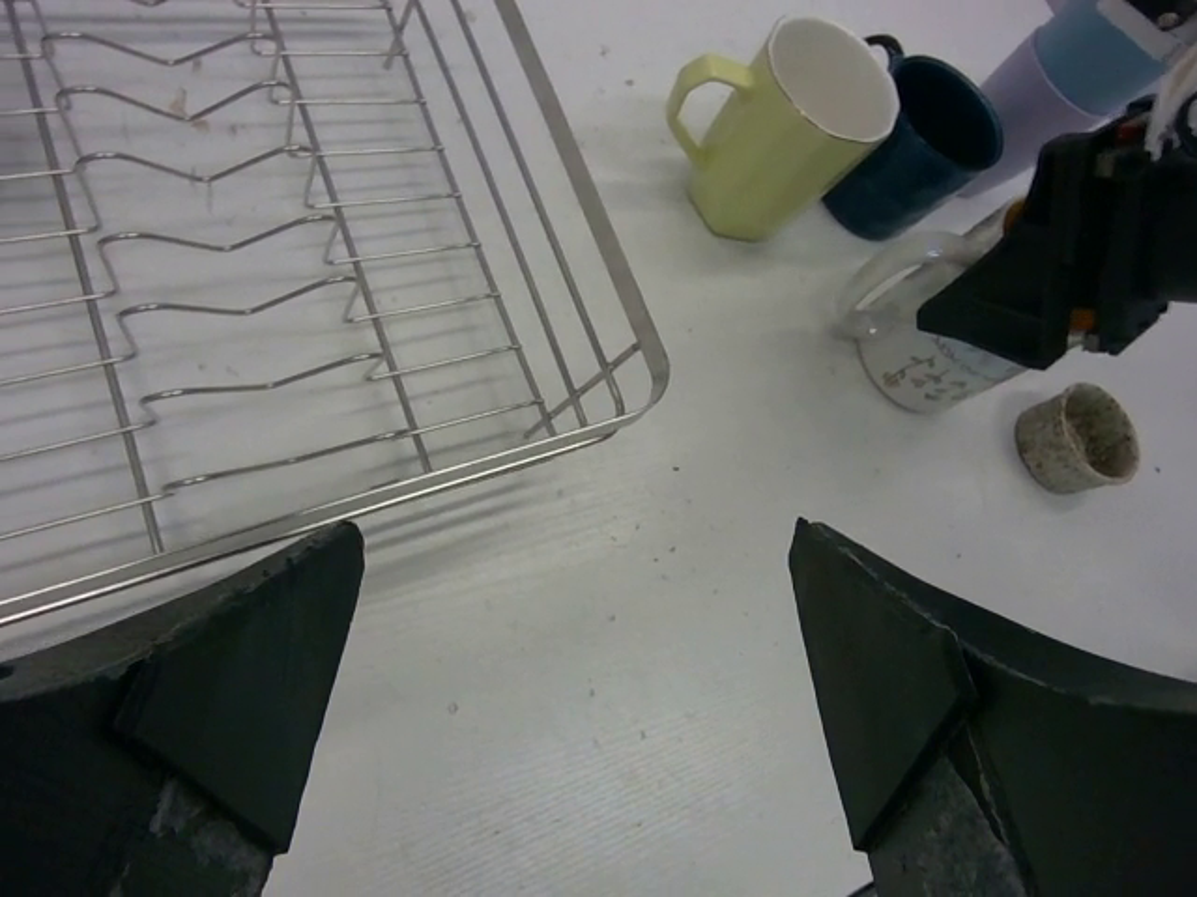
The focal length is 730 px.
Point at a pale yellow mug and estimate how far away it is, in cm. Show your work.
Location: (812, 56)
Edges: (731, 59), (829, 189)
Apparent size = √((829 − 731)² + (189 − 59)²) = 163 px
Physical size ≈ 8.9 cm
Distance from the camera = focal length × physical size ÷ apparent size = 730 × 8.9 ÷ 163 = 39.9 cm
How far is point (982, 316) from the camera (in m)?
0.36
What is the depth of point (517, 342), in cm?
38.5
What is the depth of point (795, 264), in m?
0.48
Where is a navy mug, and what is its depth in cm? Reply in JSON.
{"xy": [894, 197], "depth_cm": 47.3}
